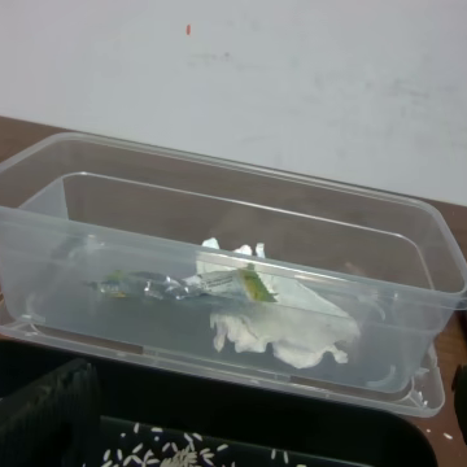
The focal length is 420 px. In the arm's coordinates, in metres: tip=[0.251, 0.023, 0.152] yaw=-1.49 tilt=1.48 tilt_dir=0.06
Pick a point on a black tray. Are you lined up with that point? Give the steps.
Black tray: pixel (332, 430)
Where the gripper would land if it went straight down: below the image
Gap right in the image ~ 0.061 m
Gap up in the image ~ 0.091 m
Image right, in the arm's axes = (cos(yaw), sin(yaw)) = (cos(-1.49), sin(-1.49)) = (0.081, -0.997)
Image up, in the arm's axes = (-sin(yaw), cos(yaw)) = (0.997, 0.081)
Move = gap right * image right + gap up * image up = 0.061 * (0.081, -0.997) + 0.091 * (0.997, 0.081) = (0.096, -0.053) m
Target = tip + move = (0.251, 0.023) + (0.096, -0.053) = (0.347, -0.030) m
Distance to move = sqrt(0.096**2 + (-0.053)**2) = 0.110 m
Lined up (within 0.02 m)? 0.110 >= 0.02, so no
